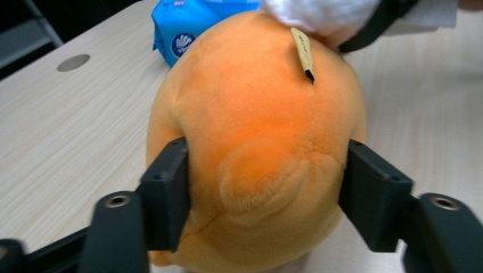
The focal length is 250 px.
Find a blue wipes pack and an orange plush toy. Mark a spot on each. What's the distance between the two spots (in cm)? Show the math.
Blue wipes pack: at (183, 17), depth ≈ 26.8 cm
Orange plush toy: at (267, 123), depth ≈ 7.4 cm
Offset across the image ≈ 14.4 cm
Depth offset = 26.8 - 7.4 = 19.4 cm
Total distance = sqrt(offset across the image^2 + depth offset^2) = sqrt(14.4^2 + 19.4^2) = 24.2 cm
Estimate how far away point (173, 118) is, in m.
0.092
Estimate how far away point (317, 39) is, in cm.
9.9
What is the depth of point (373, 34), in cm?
9.3
